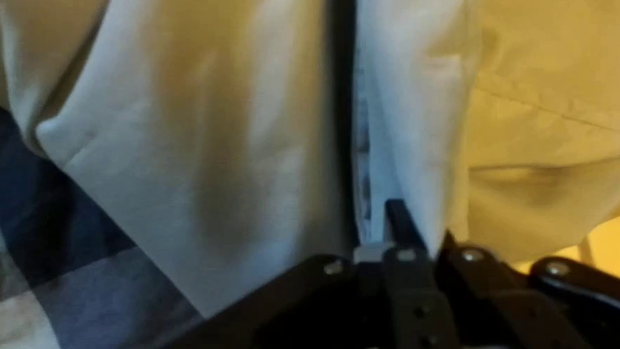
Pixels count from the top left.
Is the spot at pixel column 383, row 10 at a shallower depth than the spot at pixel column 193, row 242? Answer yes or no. Yes
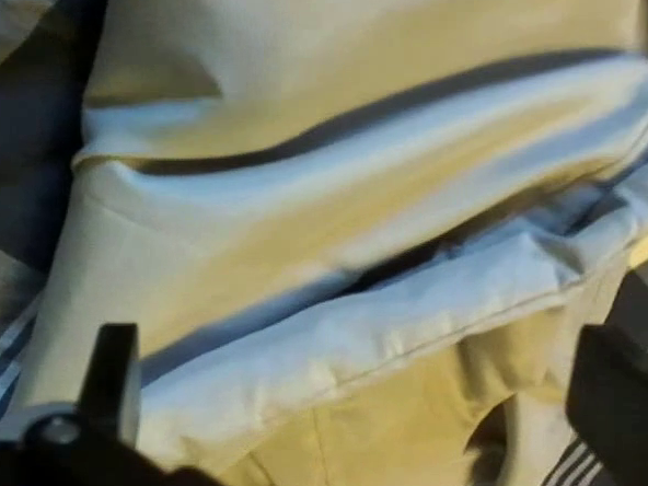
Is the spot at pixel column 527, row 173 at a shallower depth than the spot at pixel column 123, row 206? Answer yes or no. No
